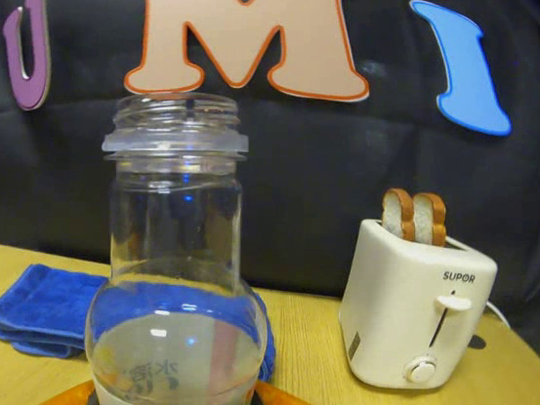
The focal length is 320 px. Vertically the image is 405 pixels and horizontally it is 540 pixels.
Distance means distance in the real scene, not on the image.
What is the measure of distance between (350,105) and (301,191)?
170 mm

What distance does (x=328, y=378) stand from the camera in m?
0.283

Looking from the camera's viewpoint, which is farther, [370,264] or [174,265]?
[370,264]

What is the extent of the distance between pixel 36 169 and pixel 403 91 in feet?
2.208

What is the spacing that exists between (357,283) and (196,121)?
0.357 m

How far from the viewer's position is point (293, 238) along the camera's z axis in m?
0.491

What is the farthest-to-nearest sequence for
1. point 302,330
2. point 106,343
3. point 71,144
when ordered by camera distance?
point 71,144 > point 302,330 > point 106,343

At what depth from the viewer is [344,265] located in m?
0.501

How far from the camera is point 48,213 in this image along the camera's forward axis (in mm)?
499

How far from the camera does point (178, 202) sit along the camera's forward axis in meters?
0.076

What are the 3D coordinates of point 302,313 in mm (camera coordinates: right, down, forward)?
(56, 188, 448)

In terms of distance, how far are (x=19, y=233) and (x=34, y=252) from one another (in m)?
0.061

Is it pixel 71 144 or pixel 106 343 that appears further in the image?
pixel 71 144

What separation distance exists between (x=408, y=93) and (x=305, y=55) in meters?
0.172

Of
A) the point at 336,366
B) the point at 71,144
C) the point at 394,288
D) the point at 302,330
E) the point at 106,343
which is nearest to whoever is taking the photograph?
the point at 106,343

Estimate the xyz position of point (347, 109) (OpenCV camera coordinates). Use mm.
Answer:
(123, -159, 445)

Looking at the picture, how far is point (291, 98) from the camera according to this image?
0.443m

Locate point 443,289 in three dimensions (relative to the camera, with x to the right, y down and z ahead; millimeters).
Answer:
(160, 75, 236)

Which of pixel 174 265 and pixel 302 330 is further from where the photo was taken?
pixel 302 330

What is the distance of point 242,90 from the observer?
44.1cm

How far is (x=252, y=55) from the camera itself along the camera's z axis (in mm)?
427

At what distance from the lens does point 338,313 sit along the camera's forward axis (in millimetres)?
460

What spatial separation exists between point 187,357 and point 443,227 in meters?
0.334
